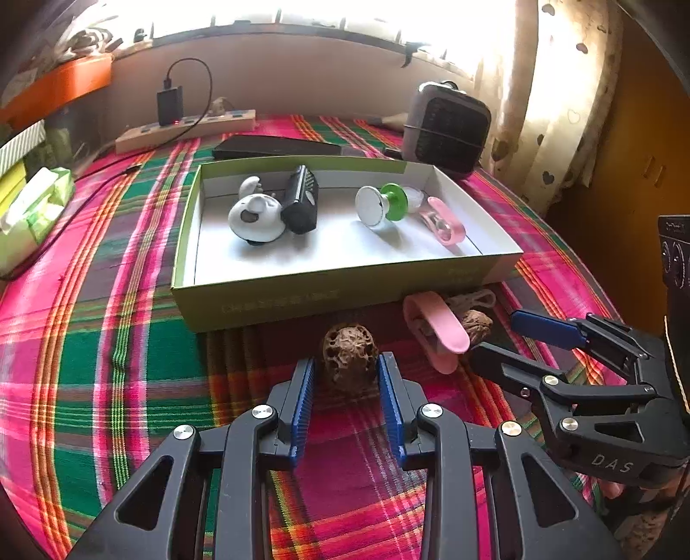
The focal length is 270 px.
Comparing the surface at column 456, row 339 and the surface at column 405, row 107, the more distant object is the surface at column 405, row 107.
Of the surface at column 212, row 269 and the surface at column 522, row 284, the more distant from the viewpoint is the surface at column 522, row 284.
The estimated distance from the surface at column 177, row 375 to the surface at column 212, row 269 is 2.8 inches.
The distance from the camera to the surface at column 177, row 375 is 4.3 inches.
